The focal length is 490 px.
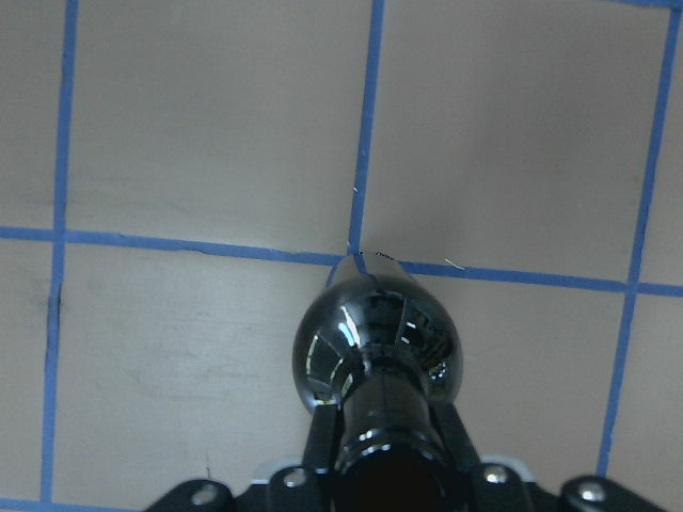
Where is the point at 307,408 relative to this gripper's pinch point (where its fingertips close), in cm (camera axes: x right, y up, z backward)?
(-2.7, -0.4, -4.0)

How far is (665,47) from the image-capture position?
1.328ft

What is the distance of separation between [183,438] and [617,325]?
15.18 inches

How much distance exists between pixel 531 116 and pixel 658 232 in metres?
0.147

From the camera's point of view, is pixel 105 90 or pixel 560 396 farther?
pixel 560 396

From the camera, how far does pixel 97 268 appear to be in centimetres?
40.8

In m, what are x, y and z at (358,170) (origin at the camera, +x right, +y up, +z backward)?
(0.010, 0.070, -0.406)

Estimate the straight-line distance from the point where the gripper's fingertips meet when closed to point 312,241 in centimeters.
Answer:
26.3

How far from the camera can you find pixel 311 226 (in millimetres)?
409

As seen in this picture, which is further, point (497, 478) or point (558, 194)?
point (558, 194)

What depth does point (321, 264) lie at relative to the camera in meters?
0.412

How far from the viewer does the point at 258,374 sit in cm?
41.9

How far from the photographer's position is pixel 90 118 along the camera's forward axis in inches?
15.61

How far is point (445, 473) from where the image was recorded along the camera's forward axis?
4.60 inches

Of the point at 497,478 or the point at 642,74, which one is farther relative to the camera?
the point at 642,74

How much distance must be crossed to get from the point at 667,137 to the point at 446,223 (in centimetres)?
19.9

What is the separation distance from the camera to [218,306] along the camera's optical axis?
1.356 feet

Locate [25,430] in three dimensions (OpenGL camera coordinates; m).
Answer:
(-0.273, -0.149, -0.418)

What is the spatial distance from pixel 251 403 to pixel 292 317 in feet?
0.272

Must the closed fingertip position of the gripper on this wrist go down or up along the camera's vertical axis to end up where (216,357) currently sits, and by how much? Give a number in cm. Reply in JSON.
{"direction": "down", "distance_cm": 2.8}

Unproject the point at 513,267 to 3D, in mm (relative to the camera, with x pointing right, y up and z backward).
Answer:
(142, -10, -417)

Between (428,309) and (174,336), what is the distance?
0.281m

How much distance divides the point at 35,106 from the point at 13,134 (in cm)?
3.0

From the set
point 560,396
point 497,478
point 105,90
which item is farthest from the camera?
point 560,396

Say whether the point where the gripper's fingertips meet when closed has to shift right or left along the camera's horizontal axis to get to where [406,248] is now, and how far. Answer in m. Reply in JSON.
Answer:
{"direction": "right", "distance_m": 0.038}

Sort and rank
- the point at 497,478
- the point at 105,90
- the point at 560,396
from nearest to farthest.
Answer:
the point at 497,478 < the point at 105,90 < the point at 560,396

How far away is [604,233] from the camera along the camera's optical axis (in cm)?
41.7
